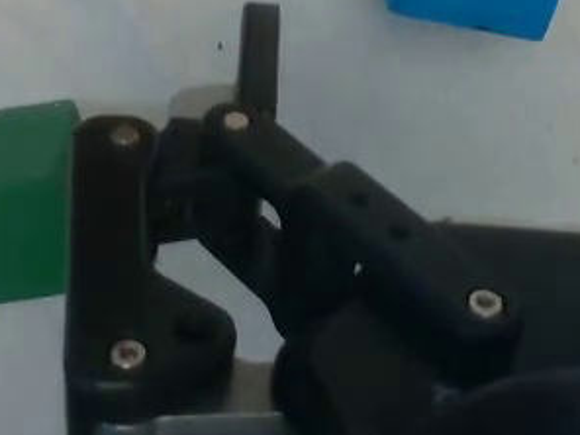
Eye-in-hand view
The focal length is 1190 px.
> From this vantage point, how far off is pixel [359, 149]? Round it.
around 0.44 metres
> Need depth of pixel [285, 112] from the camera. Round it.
around 0.43 metres
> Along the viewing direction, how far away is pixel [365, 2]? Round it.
around 0.41 metres
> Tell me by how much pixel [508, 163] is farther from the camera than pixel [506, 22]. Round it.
around 0.09 metres
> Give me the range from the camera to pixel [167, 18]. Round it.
around 0.41 metres
